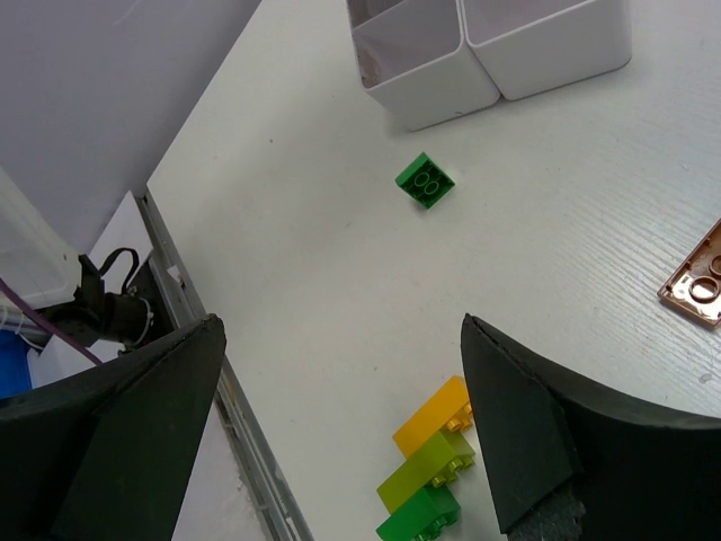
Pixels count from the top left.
Pick the farther one: the spot at pixel (415, 453) or the spot at pixel (656, 384). -> The spot at pixel (415, 453)
Seen from the camera, which is farther off, the spot at pixel (702, 312) or the spot at pixel (398, 126)? -> The spot at pixel (398, 126)
Could you work out the distance between the spot at pixel (37, 308) and the spot at pixel (398, 126)? -> Around 16.9 inches
Measure how far the spot at pixel (415, 453) and the spot at pixel (300, 395) are from each other. -> Around 5.9 inches
Is the spot at pixel (614, 464) less than 1.8 inches out from the lens? -> No
How far is the spot at pixel (37, 308) from me, looking through this camera? -> Around 18.6 inches
I'd like to know the distance between the spot at pixel (614, 464) and the spot at pixel (656, 384). -> Around 9.1 inches
Tell me how far into the scene the spot at pixel (300, 395) sits, measured from the camera. -> Around 16.2 inches
